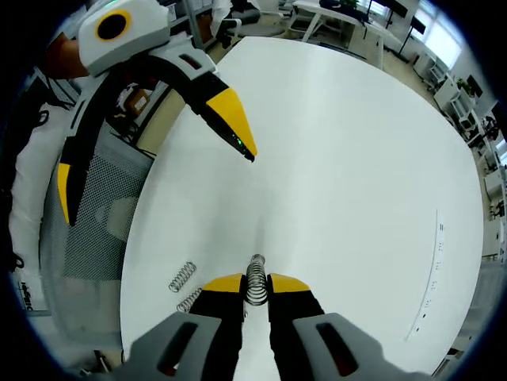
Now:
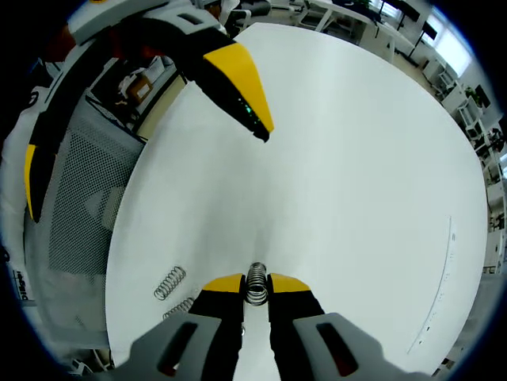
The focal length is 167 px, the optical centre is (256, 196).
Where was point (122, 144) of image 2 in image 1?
[131, 159]
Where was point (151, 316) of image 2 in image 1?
[165, 307]
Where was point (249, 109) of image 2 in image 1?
[240, 142]
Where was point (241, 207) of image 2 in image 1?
[240, 210]
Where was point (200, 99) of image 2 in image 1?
[199, 118]
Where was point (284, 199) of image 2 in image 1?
[275, 202]
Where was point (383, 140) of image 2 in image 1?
[364, 143]
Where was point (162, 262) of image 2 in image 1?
[175, 260]
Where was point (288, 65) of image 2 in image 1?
[276, 81]
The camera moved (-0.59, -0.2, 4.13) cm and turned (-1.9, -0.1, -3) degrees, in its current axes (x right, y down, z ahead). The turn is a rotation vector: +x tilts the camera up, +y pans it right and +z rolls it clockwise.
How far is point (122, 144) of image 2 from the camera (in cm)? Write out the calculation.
Same point in image 1: (131, 159)
Lens distortion: too large to triangulate
Estimated depth ≈ 18.1 cm
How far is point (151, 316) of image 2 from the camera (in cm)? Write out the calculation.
Same point in image 1: (165, 307)
Lens distortion: too large to triangulate
Estimated depth ≈ 14.9 cm
